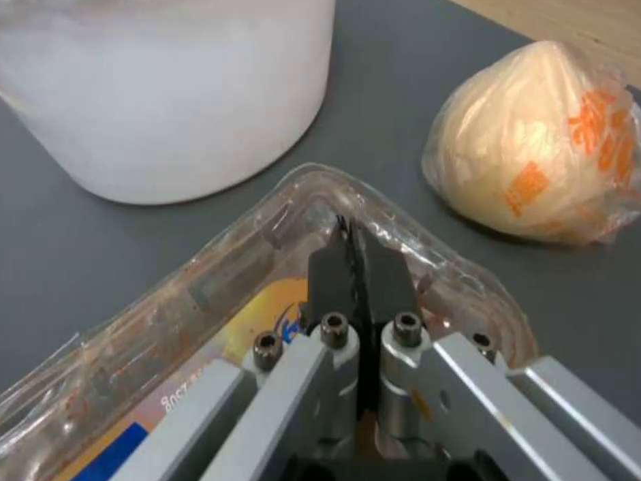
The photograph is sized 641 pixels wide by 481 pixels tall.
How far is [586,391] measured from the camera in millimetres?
71

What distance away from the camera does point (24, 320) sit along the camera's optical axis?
16.0cm

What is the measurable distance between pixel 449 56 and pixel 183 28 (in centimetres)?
19.8

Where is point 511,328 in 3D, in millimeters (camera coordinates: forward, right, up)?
(136, 78, -27)

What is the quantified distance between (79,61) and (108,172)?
5.5cm

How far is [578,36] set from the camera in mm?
262

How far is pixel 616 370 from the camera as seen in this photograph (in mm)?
126

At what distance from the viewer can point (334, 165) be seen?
19.3cm

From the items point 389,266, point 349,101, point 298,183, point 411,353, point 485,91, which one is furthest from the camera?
point 349,101

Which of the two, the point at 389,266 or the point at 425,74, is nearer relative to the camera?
the point at 389,266

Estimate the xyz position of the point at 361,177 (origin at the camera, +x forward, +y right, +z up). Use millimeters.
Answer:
(186, 23, 26)

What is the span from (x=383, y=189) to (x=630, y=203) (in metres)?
0.106

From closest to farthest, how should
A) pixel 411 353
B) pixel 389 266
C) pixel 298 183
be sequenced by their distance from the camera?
pixel 411 353
pixel 389 266
pixel 298 183

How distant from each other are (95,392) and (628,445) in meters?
0.167

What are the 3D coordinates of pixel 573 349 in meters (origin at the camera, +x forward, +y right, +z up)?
(0.131, 0.101, -0.033)

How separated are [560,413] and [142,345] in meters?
0.148

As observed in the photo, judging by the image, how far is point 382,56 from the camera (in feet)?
0.850

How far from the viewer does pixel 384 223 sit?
0.165 meters

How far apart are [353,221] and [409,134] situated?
91mm

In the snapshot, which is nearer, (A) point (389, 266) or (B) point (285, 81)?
(A) point (389, 266)

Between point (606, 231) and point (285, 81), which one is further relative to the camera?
point (285, 81)

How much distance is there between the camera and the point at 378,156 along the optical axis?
0.196m

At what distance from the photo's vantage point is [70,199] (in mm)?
198
